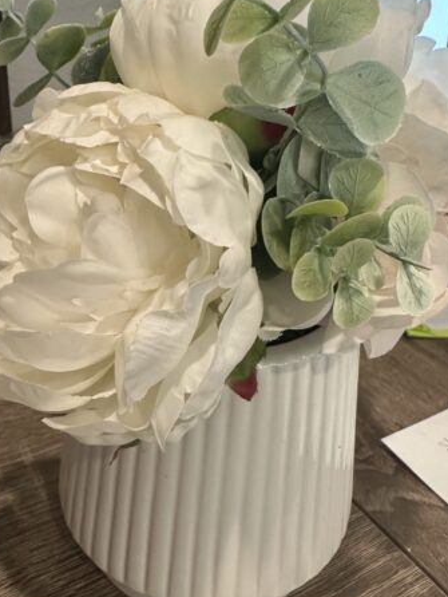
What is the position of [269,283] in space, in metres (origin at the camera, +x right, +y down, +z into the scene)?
(0.02, -0.01, 0.30)

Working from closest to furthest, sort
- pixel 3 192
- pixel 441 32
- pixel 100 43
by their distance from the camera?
pixel 3 192 < pixel 100 43 < pixel 441 32

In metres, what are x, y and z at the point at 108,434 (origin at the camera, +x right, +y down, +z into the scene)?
(-0.04, 0.05, 0.28)

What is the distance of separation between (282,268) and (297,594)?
0.79 feet

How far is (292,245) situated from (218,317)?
0.13 ft

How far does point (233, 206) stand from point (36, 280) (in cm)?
7

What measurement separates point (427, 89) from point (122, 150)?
124 mm

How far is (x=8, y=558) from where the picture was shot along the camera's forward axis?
45cm

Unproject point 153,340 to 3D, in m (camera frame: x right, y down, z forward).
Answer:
(-0.02, 0.01, 0.24)

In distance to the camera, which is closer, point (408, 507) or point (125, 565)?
point (125, 565)

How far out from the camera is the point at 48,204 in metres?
0.28

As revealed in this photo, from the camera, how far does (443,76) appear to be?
32 centimetres

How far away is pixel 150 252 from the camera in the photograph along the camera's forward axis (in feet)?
0.89

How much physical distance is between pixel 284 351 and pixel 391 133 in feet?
0.41

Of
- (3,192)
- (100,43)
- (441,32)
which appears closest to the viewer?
(3,192)

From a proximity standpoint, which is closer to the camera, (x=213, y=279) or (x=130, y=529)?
(x=213, y=279)

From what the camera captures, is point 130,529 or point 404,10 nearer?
point 404,10

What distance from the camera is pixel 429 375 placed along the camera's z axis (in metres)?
0.66

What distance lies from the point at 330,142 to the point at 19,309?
0.41 ft

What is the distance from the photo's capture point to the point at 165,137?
26 centimetres

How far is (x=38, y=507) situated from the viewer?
483 mm

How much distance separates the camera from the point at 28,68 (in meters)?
0.86

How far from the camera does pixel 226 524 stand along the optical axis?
37 centimetres
